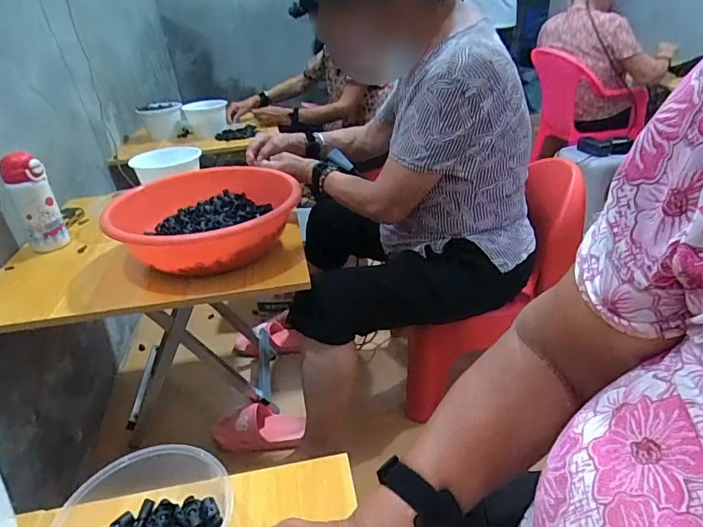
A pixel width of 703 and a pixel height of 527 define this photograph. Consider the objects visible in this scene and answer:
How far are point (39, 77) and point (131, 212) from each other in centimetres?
53.5

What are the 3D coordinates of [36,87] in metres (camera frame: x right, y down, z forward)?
(-0.766, -0.428, 1.098)

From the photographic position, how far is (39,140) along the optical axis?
110.4 centimetres

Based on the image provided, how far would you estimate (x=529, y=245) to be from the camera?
2.980 feet

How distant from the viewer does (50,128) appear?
114.9 cm

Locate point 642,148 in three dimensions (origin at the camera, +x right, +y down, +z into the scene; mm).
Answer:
(149, -59, 240)

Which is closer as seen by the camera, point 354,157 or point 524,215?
point 524,215

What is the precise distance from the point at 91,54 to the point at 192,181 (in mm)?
842

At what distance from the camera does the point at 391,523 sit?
0.324 m

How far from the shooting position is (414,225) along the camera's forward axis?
36.74 inches

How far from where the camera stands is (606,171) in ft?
5.636

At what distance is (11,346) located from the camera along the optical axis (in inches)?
38.85

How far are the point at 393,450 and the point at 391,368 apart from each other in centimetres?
28.9

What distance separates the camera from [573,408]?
0.345 m

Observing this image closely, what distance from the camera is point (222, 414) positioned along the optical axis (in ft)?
3.618

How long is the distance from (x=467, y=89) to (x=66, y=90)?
1.101 metres

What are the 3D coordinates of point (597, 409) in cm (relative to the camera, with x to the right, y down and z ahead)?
(12.9, 7.7, 24.6)

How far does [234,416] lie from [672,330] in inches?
40.49

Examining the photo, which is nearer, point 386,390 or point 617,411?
point 617,411

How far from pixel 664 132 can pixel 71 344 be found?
1316 millimetres

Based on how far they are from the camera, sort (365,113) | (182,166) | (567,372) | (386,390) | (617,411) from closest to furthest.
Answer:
(617,411) → (567,372) → (182,166) → (386,390) → (365,113)

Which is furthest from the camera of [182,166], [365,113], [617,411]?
[365,113]

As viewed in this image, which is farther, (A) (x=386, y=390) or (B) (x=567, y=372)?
(A) (x=386, y=390)
